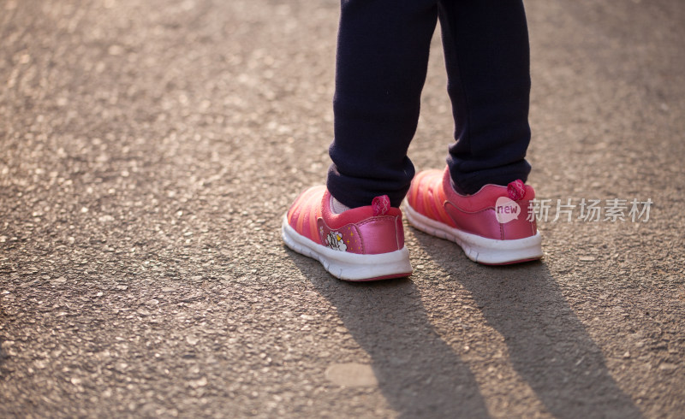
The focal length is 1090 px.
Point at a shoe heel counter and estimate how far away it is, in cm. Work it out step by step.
Location: (382, 234)
Endpoints: (361, 238), (403, 231)
Apparent size = √((403 - 361)² + (238 - 231)²) = 43 px
Physical size ≈ 4.3 cm
Depth = focal length · physical size / apparent size = 1090 · 4.3 / 43 = 109.0 cm
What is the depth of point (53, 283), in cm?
110.9
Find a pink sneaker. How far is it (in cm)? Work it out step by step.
Location: (475, 217)
Endpoints: (407, 195), (540, 241)
Apparent size = √((540 - 407)² + (241 - 195)²) = 141 px
Physical size ≈ 14.9 cm
Depth = focal length · physical size / apparent size = 1090 · 14.9 / 141 = 115.2 cm
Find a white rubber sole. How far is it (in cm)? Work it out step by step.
Location: (479, 243)
Endpoints: (408, 221), (541, 256)
Apparent size = √((541 - 408)² + (256 - 221)²) = 138 px
Physical size ≈ 14.5 cm
Depth = focal length · physical size / apparent size = 1090 · 14.5 / 138 = 114.5 cm
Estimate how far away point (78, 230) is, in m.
1.213
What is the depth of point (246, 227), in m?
1.229
